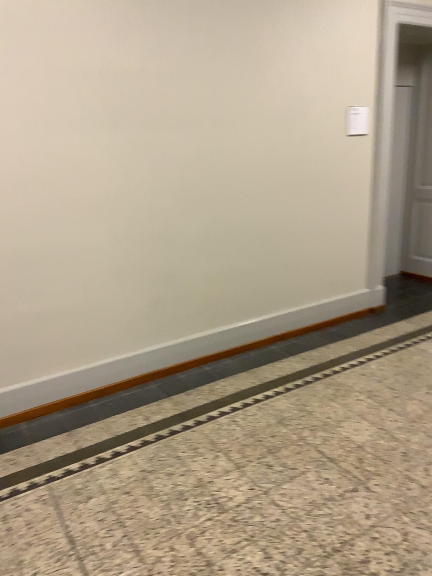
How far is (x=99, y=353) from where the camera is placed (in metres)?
3.02

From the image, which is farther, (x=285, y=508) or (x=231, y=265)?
(x=231, y=265)

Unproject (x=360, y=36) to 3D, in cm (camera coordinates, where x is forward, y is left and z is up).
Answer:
(350, -106, 180)

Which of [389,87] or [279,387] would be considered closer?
[279,387]

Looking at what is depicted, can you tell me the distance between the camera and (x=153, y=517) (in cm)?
201

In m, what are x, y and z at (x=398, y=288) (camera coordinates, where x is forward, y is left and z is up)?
(4.54, -1.75, -0.06)

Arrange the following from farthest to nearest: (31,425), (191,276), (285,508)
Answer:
(191,276)
(31,425)
(285,508)

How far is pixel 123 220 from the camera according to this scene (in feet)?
9.61

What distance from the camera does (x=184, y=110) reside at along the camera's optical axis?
2.99 m

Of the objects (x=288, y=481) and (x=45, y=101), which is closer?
(x=288, y=481)

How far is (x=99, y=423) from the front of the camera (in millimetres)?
2709

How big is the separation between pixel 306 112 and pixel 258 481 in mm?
2552

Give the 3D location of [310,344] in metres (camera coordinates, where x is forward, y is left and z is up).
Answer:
(3.61, -0.72, -0.47)

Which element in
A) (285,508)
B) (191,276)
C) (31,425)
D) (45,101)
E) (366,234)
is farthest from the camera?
(366,234)

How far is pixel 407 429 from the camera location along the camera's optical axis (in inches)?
101

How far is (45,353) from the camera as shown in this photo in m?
2.83

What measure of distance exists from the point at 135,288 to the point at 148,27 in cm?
154

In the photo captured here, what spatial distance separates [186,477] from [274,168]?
2191mm

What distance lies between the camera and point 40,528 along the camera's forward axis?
6.49 ft

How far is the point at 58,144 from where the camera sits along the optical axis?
263 cm

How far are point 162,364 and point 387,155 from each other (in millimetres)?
2480

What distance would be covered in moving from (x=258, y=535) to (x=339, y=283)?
256 cm

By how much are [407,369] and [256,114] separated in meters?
2.01
